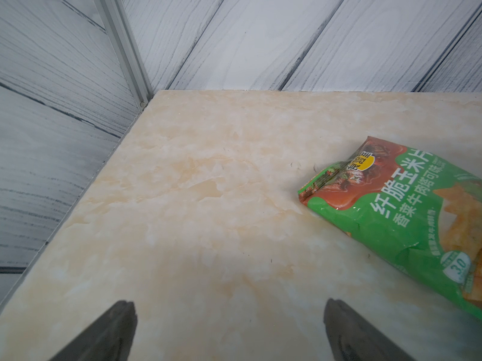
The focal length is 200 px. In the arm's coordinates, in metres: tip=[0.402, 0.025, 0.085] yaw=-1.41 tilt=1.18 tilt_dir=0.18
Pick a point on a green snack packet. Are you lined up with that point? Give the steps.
Green snack packet: pixel (415, 225)
Spot straight below the gripper: (229, 332)
Error right in the picture ≈ 0.144 m
Error up in the picture ≈ 0.057 m
Picture right, in the arm's axes = (cos(yaw), sin(yaw)) = (cos(-1.41), sin(-1.41)) = (0.160, -0.987)
Picture up, in the arm's axes = (-sin(yaw), cos(yaw)) = (0.987, 0.160)
Move = error right * picture right + error up * picture up = 0.144 * (0.160, -0.987) + 0.057 * (0.987, 0.160) = (0.079, -0.133) m
Goal = tip + move = (0.402, 0.025) + (0.079, -0.133) = (0.481, -0.108) m
Length of the move = sqrt(0.079^2 + (-0.133)^2) = 0.155 m
Lined up (within 0.02 m)? 0.155 >= 0.02, so no
